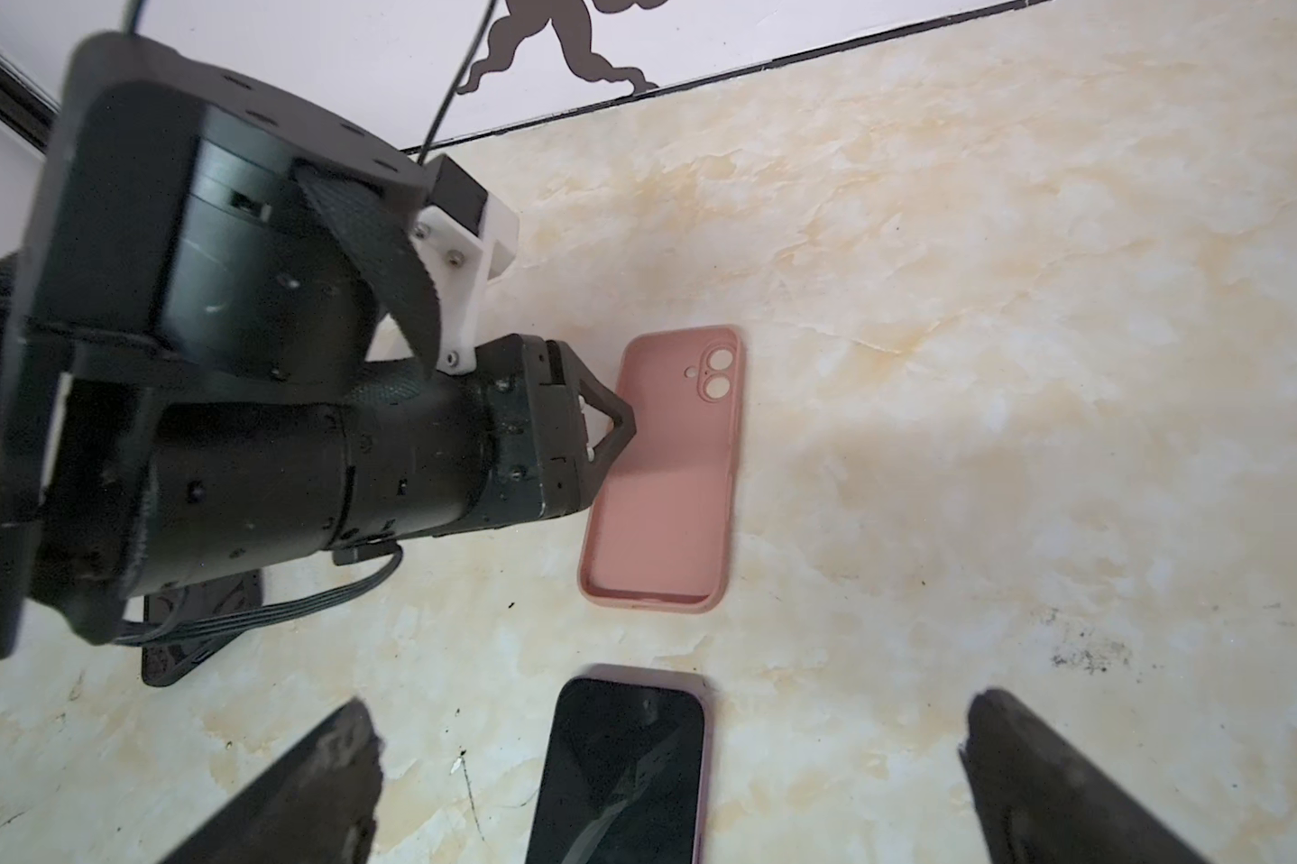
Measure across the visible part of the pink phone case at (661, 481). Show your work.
Actual size ≈ 15.2 cm
Edge pixels: (650, 608), (675, 330)
Apparent size = sqrt((675 - 650)^2 + (608 - 330)^2) = 279 px
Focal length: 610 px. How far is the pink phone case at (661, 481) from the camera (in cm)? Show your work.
Depth = focal length * actual size / apparent size = 610 * 15.2 / 279 = 33.2 cm
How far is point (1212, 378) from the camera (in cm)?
26.4
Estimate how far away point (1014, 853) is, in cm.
8.4
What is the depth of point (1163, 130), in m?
0.340
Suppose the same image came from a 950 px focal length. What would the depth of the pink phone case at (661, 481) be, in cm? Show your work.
Depth = focal length * actual size / apparent size = 950 * 15.2 / 279 = 51.8 cm
